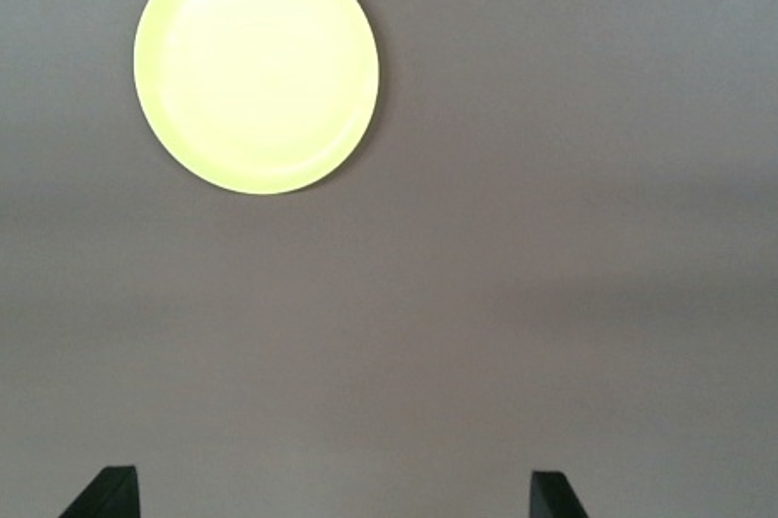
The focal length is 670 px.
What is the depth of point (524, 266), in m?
0.555
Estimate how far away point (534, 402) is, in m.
0.592
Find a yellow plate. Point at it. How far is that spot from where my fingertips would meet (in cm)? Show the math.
Where the fingertips would meet: at (341, 487), depth: about 16.4 cm
Yellow plate: at (253, 47), depth: about 50.6 cm
Forward = object depth - fingertip depth = 50.6 - 16.4 = 34.2 cm
Right of the fingertips: about -9.0 cm
Down from the fingertips: about -21.2 cm
Straight-line distance = sqrt(forward^2 + right^2 + down^2) = sqrt(34.2^2 + (-9.0)^2 + (-21.2)^2) = 41.2 cm
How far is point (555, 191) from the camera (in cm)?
53.5
